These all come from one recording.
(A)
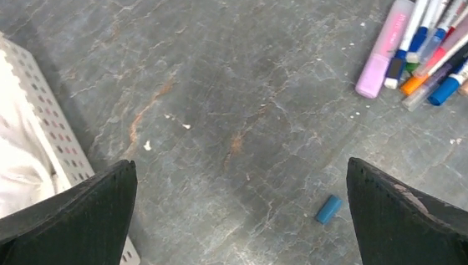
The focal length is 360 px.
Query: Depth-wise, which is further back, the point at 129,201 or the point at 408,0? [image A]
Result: The point at 408,0.
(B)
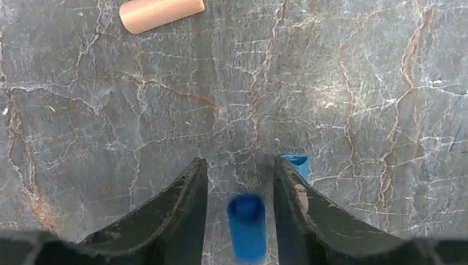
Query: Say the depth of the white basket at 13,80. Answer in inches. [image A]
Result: About 13.0 inches.
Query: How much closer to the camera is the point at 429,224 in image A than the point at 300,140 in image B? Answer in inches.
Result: 2.9 inches.
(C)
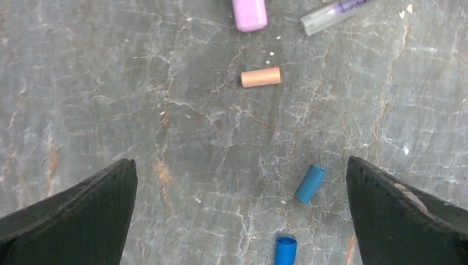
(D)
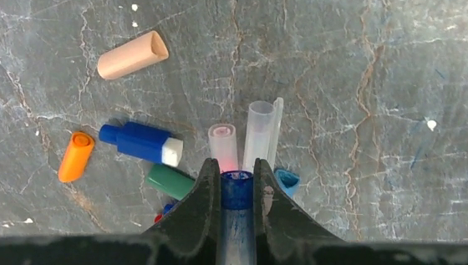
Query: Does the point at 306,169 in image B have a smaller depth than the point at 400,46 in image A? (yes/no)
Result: Yes.
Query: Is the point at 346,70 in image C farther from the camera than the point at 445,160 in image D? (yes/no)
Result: Yes.
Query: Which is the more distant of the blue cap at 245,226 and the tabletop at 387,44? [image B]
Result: The blue cap.
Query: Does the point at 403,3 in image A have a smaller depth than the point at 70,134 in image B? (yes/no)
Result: No.
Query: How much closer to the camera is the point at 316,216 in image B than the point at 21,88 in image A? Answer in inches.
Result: 9.7 inches.
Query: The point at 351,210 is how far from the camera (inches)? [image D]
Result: About 7.2 inches.
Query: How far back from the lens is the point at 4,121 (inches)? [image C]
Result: About 12.6 inches.
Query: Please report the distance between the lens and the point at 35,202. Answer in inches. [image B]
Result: About 6.9 inches.
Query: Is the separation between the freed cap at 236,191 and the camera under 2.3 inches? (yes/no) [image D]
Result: No.
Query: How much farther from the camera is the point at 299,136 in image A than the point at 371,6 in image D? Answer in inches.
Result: 10.2 inches.
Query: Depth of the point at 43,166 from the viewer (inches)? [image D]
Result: About 8.6 inches.
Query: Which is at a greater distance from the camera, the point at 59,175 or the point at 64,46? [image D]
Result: The point at 59,175.
